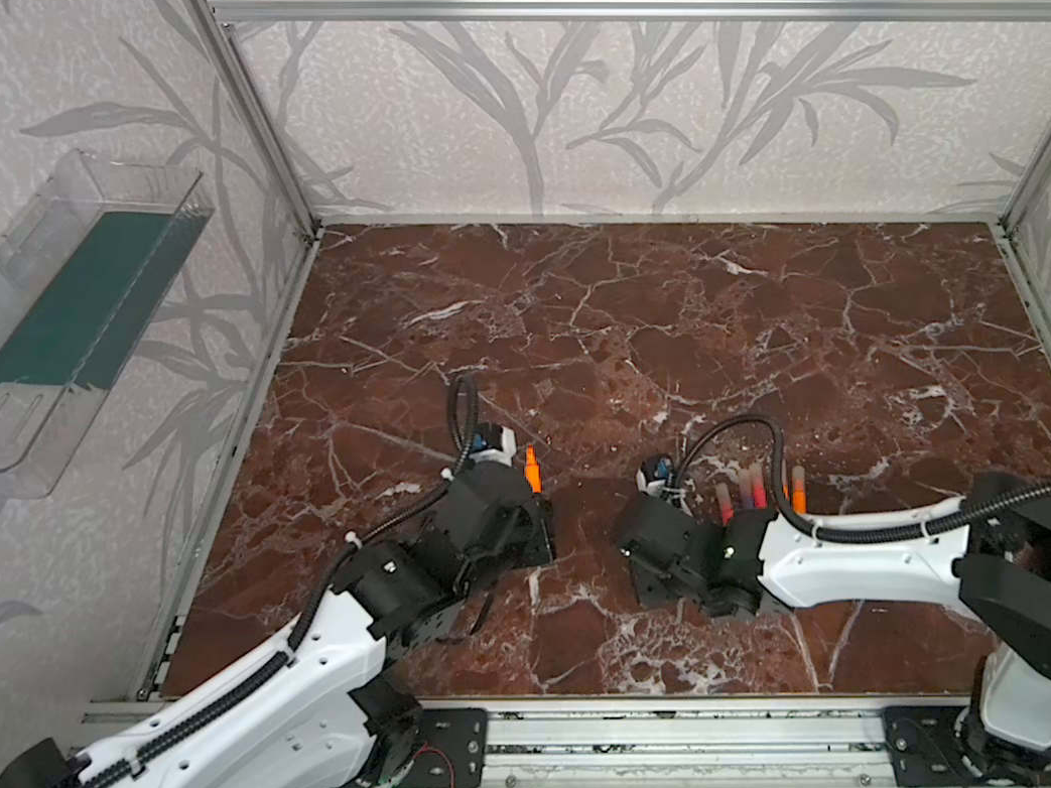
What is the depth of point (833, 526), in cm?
56.8
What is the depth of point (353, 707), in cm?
63.9
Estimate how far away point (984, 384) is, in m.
1.043
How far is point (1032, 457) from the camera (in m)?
0.969
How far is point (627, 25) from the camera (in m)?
1.016
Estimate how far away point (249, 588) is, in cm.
86.0
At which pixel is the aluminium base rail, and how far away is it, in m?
(825, 749), 0.766 m
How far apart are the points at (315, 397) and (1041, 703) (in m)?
0.895
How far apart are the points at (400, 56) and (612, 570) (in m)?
0.746
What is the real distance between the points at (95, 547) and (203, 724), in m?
0.454
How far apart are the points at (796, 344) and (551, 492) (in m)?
0.413
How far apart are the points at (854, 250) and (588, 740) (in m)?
0.797
